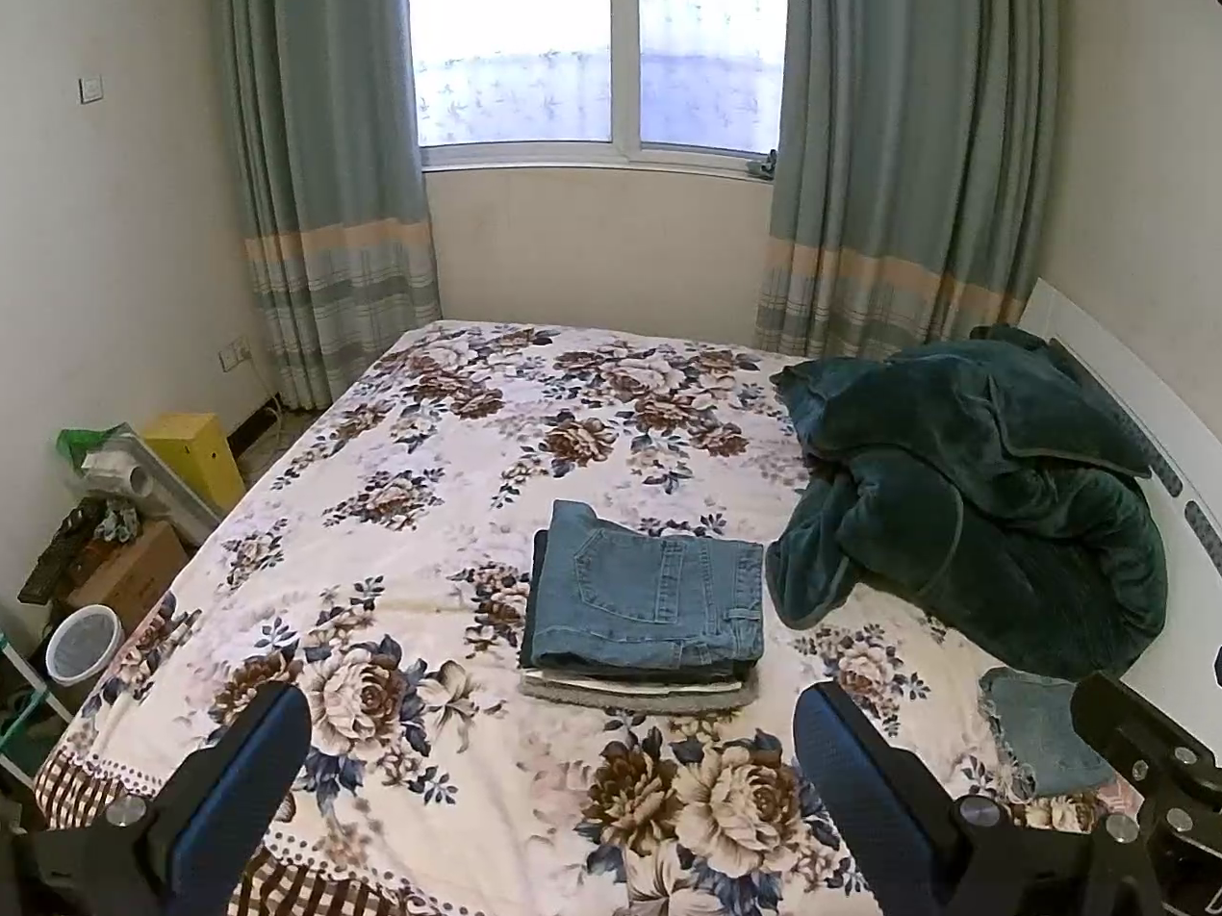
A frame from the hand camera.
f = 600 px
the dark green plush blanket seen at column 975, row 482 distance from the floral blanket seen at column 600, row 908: 84.4 cm
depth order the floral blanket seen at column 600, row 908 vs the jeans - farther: The jeans
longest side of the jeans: 29.5 cm
